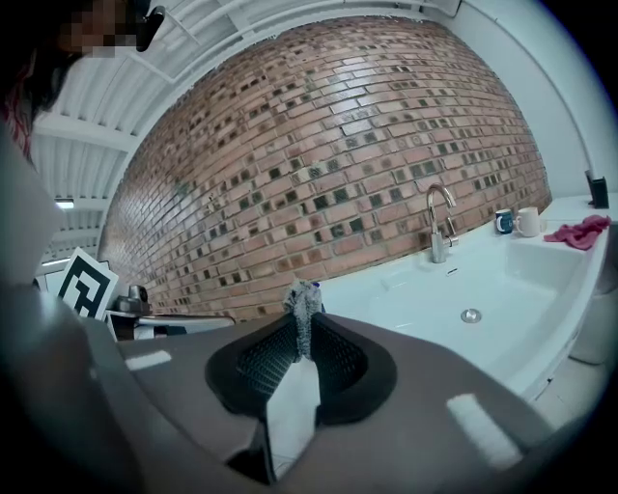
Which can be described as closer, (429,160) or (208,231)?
(429,160)

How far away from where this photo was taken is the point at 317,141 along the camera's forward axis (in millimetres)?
502

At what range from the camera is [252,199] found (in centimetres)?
57.9

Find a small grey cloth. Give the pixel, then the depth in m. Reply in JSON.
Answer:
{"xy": [304, 308], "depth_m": 0.103}

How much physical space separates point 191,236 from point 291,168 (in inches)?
24.97

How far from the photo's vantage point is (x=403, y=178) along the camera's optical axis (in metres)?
0.46

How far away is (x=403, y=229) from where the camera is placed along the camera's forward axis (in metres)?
0.48

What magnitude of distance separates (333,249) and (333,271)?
3.38 inches

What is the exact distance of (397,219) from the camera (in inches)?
18.78

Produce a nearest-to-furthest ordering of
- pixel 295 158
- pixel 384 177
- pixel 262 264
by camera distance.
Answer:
pixel 384 177
pixel 295 158
pixel 262 264

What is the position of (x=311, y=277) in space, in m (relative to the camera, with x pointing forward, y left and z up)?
(0.564, -0.019, -0.136)

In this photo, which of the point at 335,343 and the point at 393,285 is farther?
the point at 393,285

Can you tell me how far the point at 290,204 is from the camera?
55.0 cm

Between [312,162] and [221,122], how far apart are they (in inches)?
22.74

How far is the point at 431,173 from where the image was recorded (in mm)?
427

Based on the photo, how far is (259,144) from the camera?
0.55 meters

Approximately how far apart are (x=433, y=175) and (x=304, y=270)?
2.071 feet

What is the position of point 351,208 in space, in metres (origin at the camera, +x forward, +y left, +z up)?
(0.507, -0.164, 0.123)
